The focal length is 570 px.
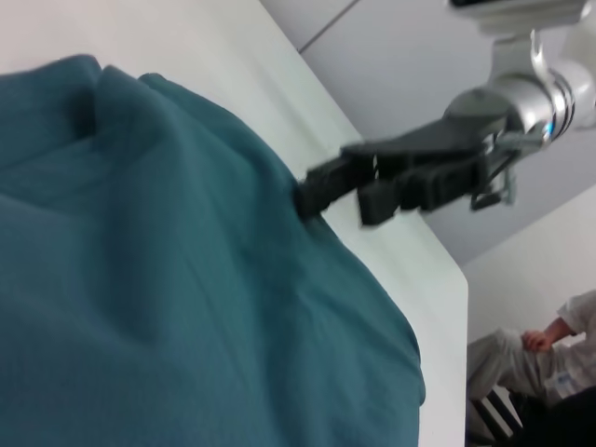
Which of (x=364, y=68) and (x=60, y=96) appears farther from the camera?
(x=364, y=68)

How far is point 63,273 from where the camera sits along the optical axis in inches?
8.17

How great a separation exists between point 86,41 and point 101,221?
0.496 ft

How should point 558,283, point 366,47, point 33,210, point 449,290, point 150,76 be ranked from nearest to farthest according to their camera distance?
point 33,210 → point 150,76 → point 449,290 → point 366,47 → point 558,283

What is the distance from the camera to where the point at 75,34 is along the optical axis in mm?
330

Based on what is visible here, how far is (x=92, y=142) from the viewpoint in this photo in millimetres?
263

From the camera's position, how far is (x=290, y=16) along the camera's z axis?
0.79 m

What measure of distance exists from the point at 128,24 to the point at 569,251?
2205 mm

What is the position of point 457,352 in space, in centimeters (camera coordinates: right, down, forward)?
(15.5, 11.7, 53.3)

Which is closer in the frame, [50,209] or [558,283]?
[50,209]

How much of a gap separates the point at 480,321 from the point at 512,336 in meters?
0.45

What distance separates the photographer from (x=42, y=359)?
180 millimetres

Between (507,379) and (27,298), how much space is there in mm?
2056

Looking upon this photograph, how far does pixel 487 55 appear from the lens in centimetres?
72.1

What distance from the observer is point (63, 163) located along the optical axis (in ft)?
0.80

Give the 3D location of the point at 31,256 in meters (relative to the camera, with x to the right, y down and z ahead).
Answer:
(-0.091, 0.010, 0.199)

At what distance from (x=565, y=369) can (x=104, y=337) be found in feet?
6.51

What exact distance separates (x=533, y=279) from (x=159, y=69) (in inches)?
87.23

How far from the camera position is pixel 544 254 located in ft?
7.43

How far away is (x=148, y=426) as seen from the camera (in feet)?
0.64

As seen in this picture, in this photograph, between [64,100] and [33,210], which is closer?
[33,210]

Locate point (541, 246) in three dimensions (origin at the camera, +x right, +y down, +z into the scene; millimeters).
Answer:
(986, 75, 2260)

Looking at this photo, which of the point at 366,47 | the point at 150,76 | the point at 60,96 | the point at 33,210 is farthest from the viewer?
the point at 366,47
